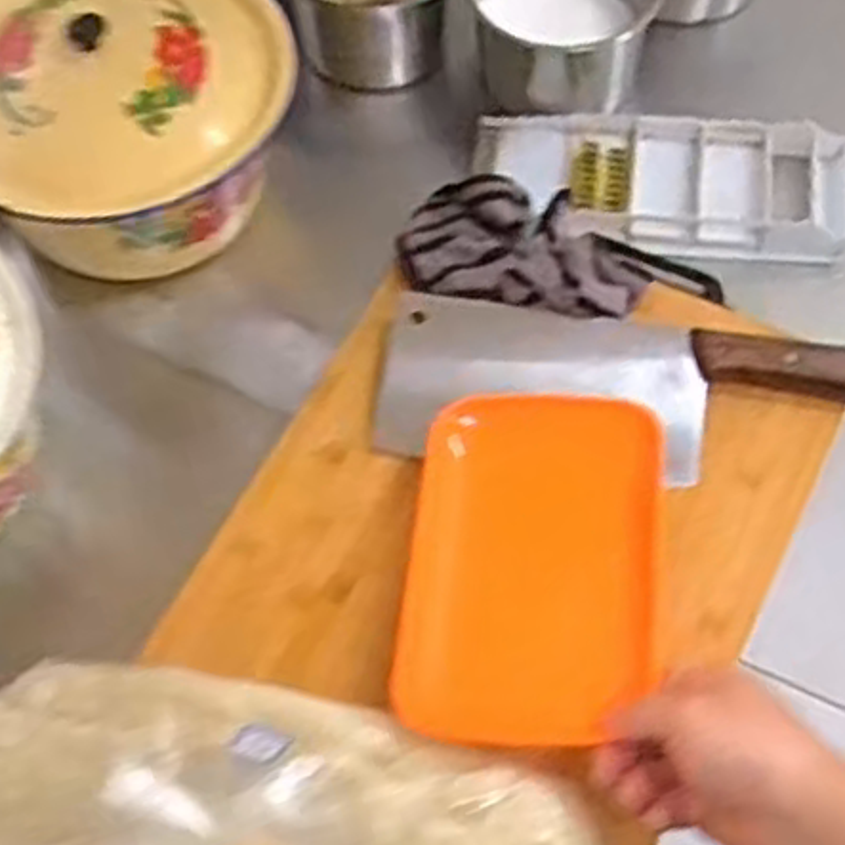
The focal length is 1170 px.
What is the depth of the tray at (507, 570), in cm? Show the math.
Edges: (523, 394), (523, 749)
True span ≈ 19.1 cm
Span in the image = 749 − 394 = 355 px
Distance = focal length × true span / span in the image = 1170 × 19.1 / 355 = 62.9 cm
